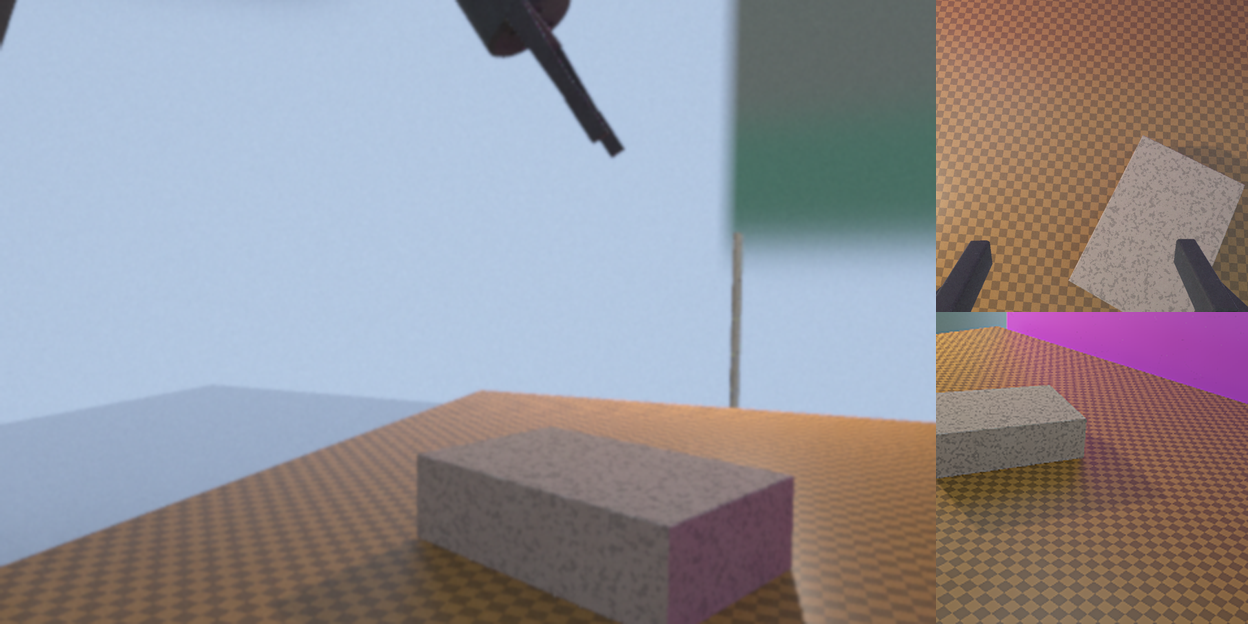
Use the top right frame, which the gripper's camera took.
For the surface at (1025, 101) versus the box seen at (1151, 229), closer to the camera is the box seen at (1151, 229).
Measured from the camera, the surface at (1204, 86) is 436 millimetres away.
A string stretched from the surface at (1025, 101) to the surface at (1198, 25) would measure 308 millimetres.
The estimated depth of the surface at (956, 100) from the camera is 433 millimetres.
